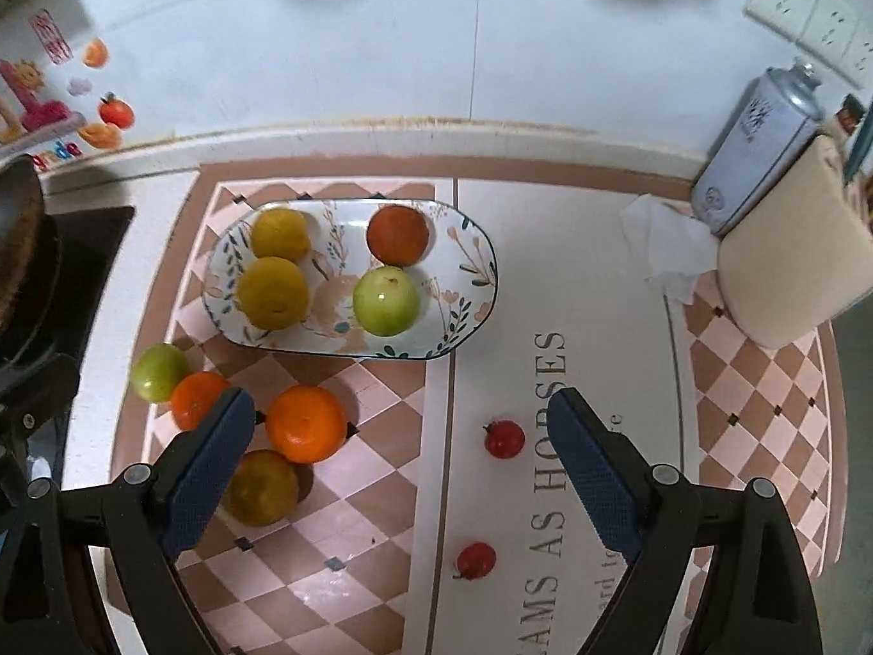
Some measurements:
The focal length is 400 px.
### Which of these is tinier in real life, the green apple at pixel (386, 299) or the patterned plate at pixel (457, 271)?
green apple

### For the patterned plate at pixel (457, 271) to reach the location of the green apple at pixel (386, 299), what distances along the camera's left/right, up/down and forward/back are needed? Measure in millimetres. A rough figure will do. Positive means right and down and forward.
-62, +23, -65

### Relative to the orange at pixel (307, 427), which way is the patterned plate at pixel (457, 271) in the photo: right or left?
right

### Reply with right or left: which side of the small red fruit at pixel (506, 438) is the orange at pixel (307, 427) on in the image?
left

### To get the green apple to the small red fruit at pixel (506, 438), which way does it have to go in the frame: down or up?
down

